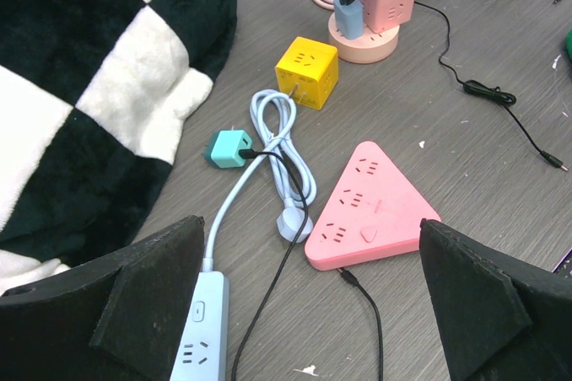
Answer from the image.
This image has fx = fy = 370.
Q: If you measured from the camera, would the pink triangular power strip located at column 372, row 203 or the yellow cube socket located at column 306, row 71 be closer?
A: The pink triangular power strip, it seems.
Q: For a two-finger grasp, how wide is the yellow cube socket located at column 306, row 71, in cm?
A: roughly 7.7 centimetres
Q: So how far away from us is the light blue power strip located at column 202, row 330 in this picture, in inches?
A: Looks like 13.1 inches.
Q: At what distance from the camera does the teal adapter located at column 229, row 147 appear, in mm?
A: About 419 millimetres.
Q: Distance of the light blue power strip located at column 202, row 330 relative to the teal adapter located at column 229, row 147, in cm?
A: About 19.6 centimetres apart.
